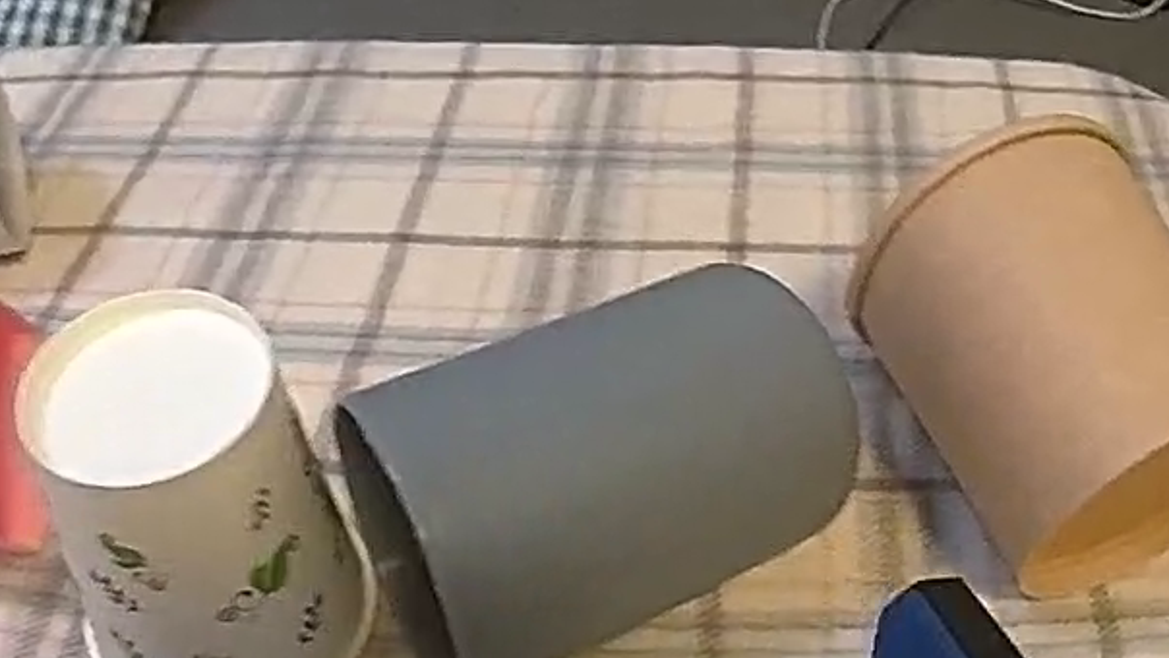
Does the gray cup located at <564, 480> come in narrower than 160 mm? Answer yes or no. Yes.
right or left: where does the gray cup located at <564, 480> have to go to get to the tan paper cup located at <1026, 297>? Right.
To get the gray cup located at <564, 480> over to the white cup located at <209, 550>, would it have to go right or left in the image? Left.
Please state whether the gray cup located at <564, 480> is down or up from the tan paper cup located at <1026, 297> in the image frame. Down.
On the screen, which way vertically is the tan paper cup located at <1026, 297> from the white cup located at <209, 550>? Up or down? Up.
